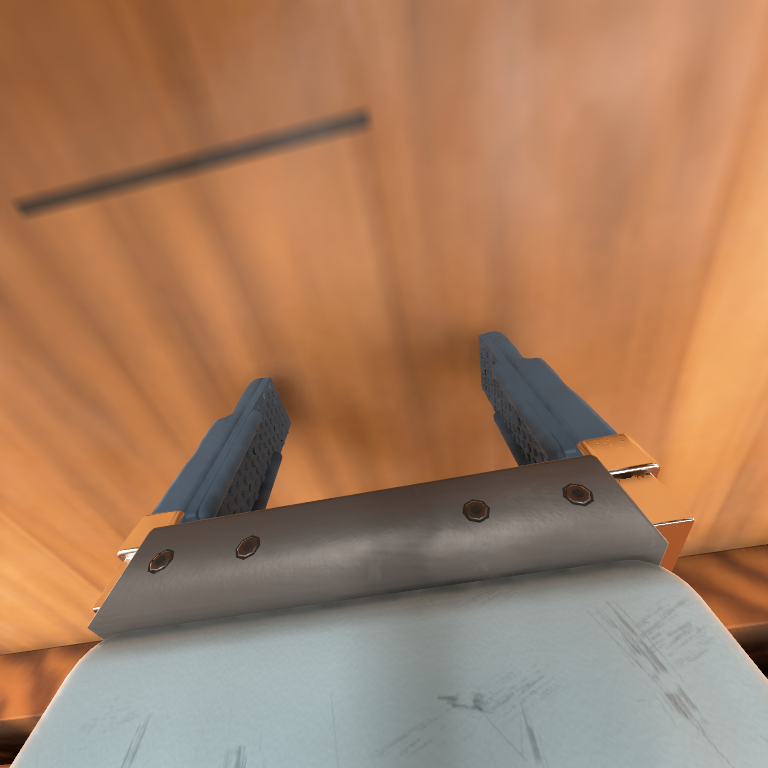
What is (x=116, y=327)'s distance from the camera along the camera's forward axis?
0.499 feet

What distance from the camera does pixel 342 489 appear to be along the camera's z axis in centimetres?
21.2

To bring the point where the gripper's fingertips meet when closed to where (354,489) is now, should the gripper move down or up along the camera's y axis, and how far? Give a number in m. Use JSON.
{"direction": "down", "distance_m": 0.070}

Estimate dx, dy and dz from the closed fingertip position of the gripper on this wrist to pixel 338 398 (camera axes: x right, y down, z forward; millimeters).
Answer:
(-22, 9, 22)

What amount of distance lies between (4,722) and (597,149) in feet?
1.807

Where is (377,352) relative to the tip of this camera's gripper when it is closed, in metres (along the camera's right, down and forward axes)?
(-0.001, -0.015, 0.009)

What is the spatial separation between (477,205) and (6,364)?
0.764 ft

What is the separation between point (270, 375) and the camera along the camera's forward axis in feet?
0.549

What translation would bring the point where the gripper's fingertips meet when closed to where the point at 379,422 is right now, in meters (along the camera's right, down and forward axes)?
(0.000, 0.023, 0.031)

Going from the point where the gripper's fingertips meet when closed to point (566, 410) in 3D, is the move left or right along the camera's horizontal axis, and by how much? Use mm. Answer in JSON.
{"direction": "right", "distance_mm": 53}

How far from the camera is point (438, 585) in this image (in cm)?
5.1

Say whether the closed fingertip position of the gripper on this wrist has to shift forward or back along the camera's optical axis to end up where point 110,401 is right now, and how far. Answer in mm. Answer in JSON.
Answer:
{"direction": "forward", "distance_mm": 19}

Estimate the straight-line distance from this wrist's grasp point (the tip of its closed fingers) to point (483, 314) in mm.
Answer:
59

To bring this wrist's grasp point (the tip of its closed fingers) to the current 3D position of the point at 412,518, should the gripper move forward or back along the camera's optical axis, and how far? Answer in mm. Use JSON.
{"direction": "back", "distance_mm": 94}

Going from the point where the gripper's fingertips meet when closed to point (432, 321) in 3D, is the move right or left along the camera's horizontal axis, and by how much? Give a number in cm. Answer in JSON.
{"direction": "right", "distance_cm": 2.6}

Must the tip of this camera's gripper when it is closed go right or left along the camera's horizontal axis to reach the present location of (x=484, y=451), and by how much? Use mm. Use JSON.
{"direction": "right", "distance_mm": 64}

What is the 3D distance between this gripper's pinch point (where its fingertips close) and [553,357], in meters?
0.092

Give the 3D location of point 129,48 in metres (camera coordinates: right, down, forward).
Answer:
(-0.082, -0.108, 0.105)

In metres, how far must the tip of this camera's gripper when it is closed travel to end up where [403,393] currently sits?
0.026
